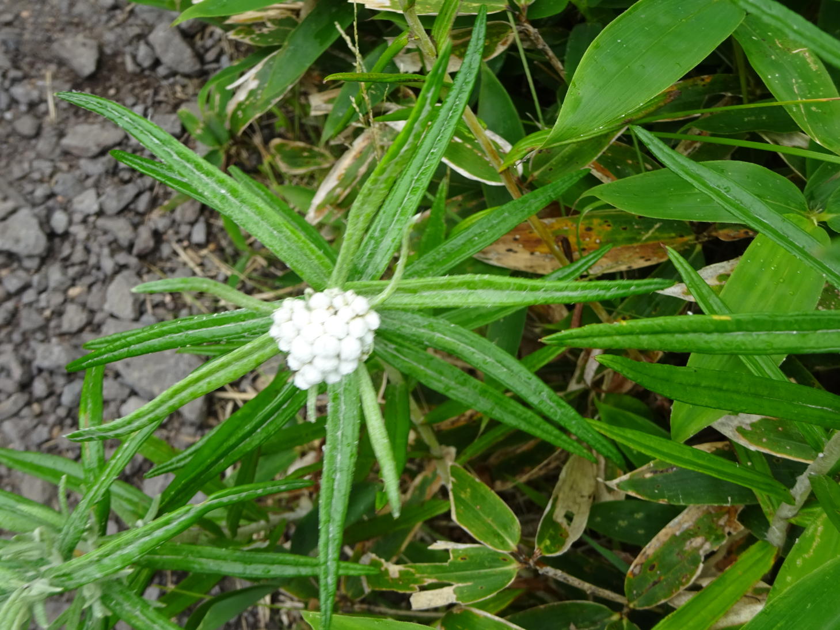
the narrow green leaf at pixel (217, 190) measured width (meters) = 0.008
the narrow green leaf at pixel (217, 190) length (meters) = 0.075
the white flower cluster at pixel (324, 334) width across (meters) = 0.022
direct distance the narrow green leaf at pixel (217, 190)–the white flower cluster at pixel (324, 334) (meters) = 0.044
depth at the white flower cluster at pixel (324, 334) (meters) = 0.190
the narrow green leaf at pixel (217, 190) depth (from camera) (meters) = 0.202
